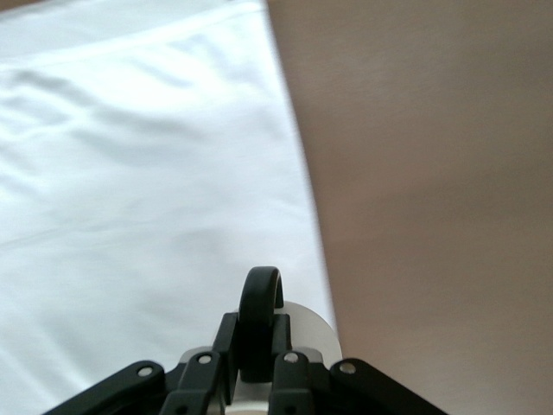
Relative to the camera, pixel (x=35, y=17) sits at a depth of 247 millimeters.
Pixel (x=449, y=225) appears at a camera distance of 295 millimeters.
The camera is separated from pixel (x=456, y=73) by 258 millimeters.
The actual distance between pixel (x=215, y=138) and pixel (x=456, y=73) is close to 196 millimeters.
